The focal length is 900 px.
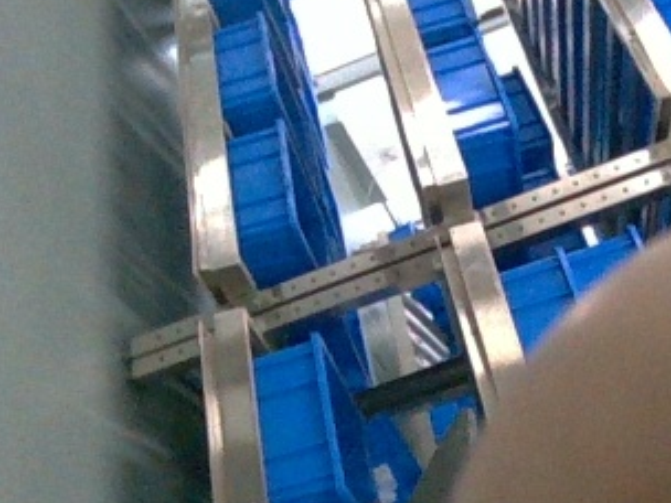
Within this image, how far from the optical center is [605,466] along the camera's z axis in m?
0.064

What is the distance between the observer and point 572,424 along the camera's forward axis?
0.069 m

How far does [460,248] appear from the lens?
1909 millimetres

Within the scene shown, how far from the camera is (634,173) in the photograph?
6.443 ft
